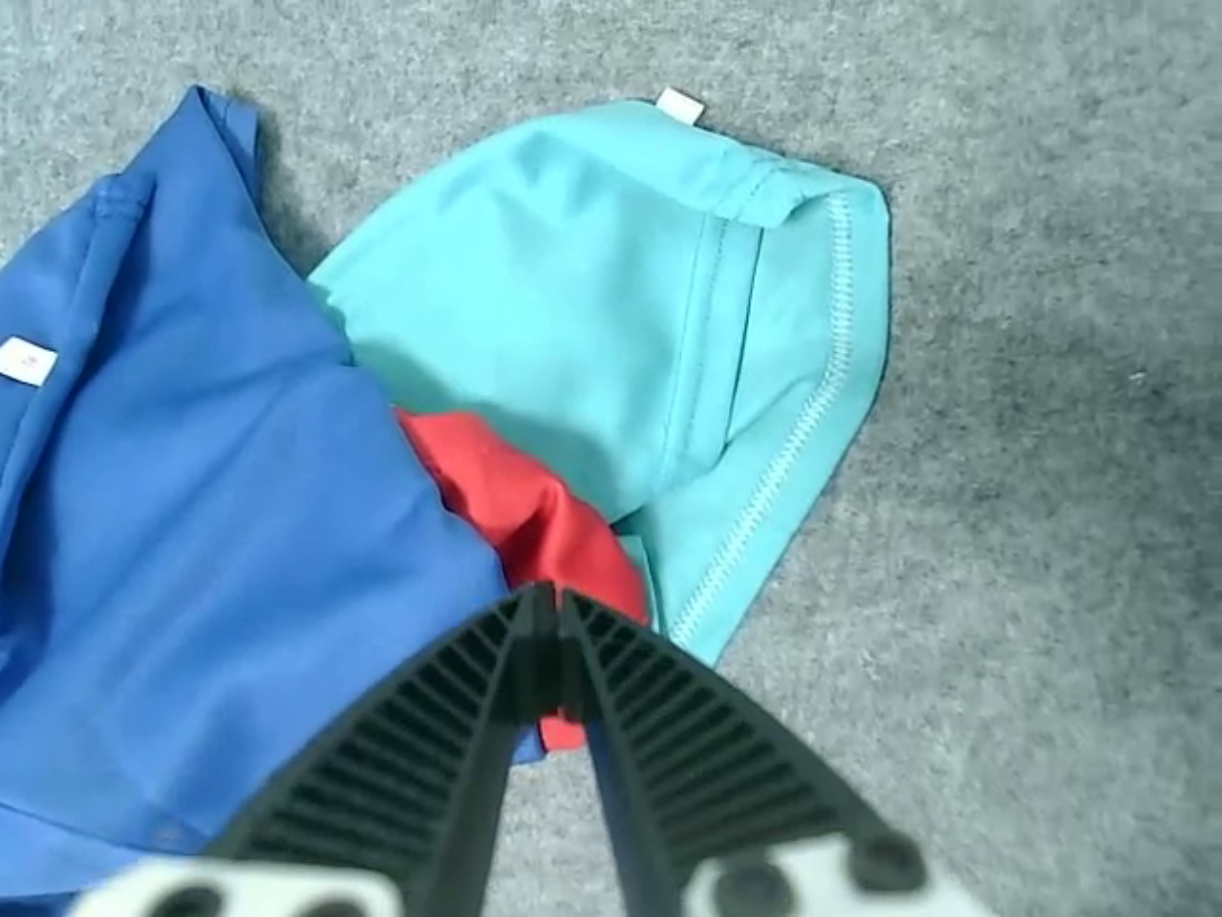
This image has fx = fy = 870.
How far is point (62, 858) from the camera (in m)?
0.198
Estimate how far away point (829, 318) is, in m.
0.231
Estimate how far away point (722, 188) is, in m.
0.226
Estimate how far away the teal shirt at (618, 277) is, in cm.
23.8
